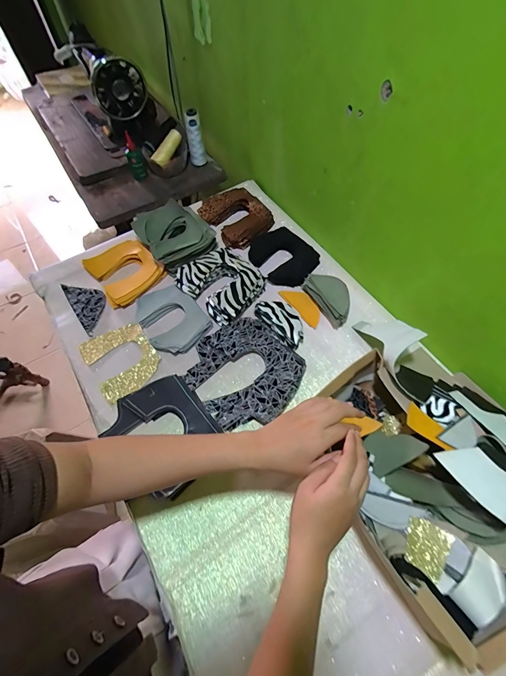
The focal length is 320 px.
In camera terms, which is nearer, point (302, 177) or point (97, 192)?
point (302, 177)

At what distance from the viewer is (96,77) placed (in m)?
0.75

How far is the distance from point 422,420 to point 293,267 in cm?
40.1

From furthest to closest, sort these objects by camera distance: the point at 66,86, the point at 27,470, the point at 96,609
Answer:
1. the point at 66,86
2. the point at 96,609
3. the point at 27,470

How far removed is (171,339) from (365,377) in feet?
1.21

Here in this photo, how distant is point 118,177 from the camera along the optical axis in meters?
0.90

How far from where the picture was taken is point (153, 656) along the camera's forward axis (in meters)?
0.33

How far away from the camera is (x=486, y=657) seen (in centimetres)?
33.3

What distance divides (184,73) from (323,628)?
1.27 metres

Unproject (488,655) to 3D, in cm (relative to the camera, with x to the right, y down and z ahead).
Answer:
(24.8, 33.2, 33.4)

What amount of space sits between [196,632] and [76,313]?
0.59 meters

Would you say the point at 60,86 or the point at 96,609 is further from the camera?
the point at 60,86

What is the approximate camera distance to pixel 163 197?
2.878 feet

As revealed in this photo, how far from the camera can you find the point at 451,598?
0.39 m

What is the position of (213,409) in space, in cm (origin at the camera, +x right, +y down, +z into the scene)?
(-7.1, 12.8, 57.4)

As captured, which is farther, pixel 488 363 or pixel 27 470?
pixel 488 363

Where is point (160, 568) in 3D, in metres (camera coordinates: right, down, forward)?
(-0.133, 0.330, 0.458)

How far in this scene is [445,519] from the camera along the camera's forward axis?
440mm

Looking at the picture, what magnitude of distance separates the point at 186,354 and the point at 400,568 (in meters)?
0.47

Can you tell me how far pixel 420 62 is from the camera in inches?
15.56

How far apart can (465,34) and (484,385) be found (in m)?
0.49

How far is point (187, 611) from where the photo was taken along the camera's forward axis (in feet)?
1.43

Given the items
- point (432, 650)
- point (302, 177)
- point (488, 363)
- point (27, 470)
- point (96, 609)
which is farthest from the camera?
point (302, 177)
